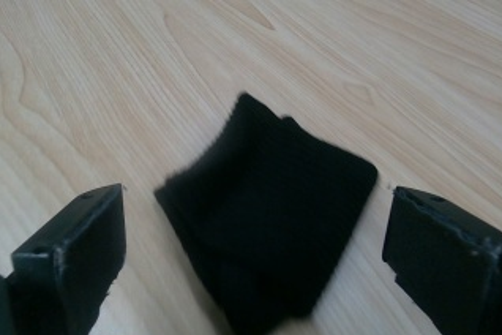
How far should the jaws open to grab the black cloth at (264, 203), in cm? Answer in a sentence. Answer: The black cloth at (264, 203) has a width of 8.5 centimeters.
